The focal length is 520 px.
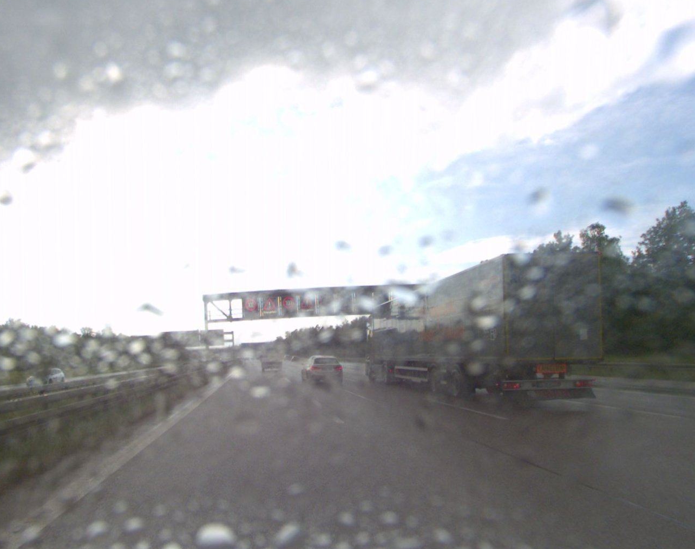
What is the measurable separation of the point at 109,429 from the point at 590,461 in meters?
8.19

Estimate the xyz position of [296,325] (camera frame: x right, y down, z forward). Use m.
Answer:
(-5.38, 5.05, 53.13)

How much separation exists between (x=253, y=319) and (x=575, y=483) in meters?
48.2

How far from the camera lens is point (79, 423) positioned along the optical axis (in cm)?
901

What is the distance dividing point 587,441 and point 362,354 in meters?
17.1

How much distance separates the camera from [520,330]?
13.4 metres

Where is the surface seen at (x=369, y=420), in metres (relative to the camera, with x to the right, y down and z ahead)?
(0.44, 3.24, 11.75)

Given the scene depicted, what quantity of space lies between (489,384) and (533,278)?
3436mm

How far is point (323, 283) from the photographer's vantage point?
178 ft

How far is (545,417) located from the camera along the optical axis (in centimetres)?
1306

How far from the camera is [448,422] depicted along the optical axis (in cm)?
1135

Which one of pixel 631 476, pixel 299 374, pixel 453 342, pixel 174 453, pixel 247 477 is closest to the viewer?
pixel 247 477

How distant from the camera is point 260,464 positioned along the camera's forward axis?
22.6 feet

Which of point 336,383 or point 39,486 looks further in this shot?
point 336,383

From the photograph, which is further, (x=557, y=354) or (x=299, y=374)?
(x=299, y=374)

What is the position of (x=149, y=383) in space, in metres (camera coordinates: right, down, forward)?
(-6.26, 3.34, 15.52)

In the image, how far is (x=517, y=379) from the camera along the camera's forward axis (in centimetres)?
1339

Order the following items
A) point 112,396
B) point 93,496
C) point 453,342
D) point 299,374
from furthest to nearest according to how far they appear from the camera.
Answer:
point 299,374 → point 453,342 → point 112,396 → point 93,496

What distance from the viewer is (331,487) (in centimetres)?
573

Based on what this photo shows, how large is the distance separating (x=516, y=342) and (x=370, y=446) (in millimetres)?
6312

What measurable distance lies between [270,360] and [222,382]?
19398 millimetres

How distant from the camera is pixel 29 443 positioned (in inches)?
260
